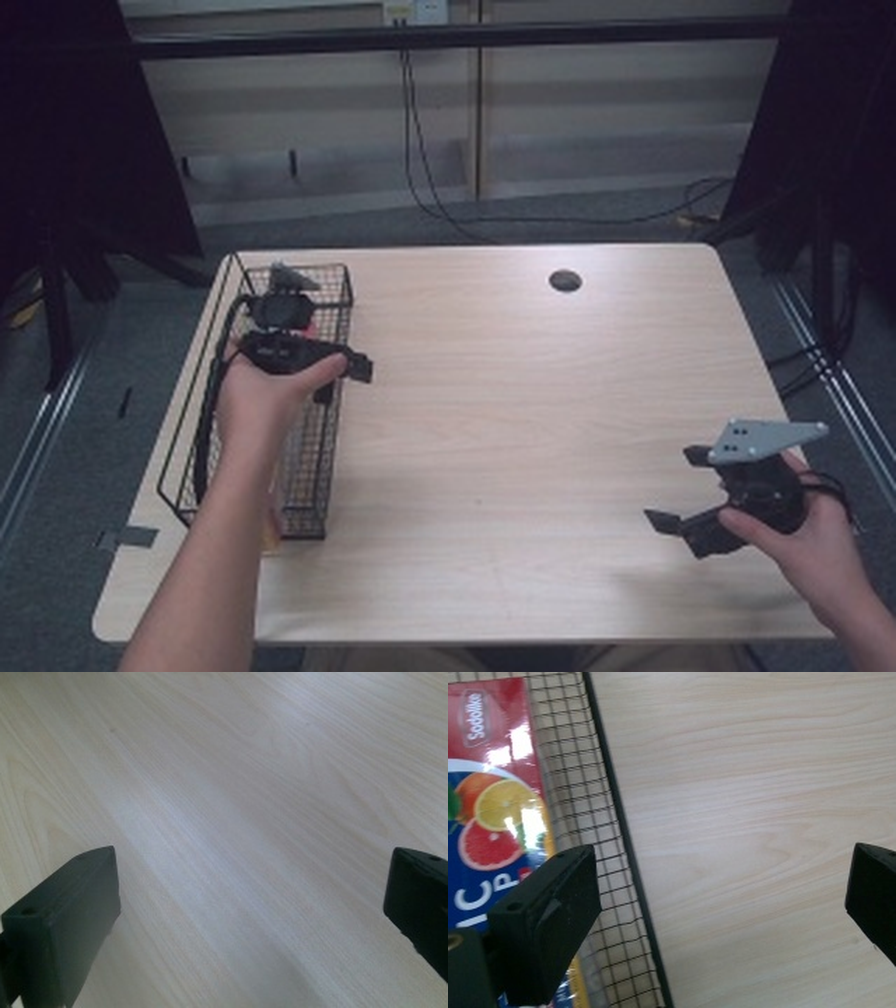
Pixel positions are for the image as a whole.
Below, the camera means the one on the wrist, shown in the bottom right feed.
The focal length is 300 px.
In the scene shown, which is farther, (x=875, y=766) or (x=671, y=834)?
(x=875, y=766)

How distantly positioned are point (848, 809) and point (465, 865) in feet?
0.984

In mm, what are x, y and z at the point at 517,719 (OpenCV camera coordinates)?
(-88, -69, 179)

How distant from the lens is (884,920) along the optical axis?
3.03 inches

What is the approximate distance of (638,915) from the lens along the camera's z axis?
0.237 metres

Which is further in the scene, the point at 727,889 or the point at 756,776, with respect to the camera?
the point at 756,776

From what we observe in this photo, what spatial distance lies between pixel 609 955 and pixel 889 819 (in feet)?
0.942

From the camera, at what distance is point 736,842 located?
0.259 metres

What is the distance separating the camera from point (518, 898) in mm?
68

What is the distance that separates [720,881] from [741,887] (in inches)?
0.74

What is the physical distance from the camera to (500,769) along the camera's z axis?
0.550 feet

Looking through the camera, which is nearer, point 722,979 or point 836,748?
point 722,979

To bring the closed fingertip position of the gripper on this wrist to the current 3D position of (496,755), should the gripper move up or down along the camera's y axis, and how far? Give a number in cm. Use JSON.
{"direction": "up", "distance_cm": 5.3}

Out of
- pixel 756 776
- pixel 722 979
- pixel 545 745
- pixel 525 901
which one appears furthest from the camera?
pixel 756 776

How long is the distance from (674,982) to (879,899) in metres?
0.184

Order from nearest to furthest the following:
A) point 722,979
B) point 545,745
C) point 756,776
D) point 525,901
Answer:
point 525,901, point 722,979, point 545,745, point 756,776

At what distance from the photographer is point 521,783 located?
16.5 cm

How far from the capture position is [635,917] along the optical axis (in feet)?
0.774

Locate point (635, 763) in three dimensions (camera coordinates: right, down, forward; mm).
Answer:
(-31, -65, 261)

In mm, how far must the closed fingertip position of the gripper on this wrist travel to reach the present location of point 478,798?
128

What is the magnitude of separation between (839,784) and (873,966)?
16.8 cm

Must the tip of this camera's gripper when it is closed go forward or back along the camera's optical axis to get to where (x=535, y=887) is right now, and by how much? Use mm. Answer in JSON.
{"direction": "back", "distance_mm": 40}

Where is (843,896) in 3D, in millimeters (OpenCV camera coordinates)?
(153, 51, 260)

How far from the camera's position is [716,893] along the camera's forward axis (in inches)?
9.74

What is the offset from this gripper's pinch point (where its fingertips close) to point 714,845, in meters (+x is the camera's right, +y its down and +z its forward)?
(0.019, -0.003, 0.144)

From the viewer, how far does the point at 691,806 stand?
10.25 inches

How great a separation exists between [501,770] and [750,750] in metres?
0.205
